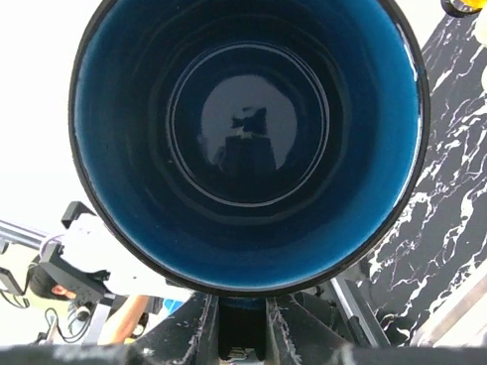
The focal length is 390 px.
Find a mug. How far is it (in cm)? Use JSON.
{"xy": [248, 116], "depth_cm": 14.6}
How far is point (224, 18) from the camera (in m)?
0.122
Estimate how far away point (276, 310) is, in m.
0.098
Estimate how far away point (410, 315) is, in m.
0.448
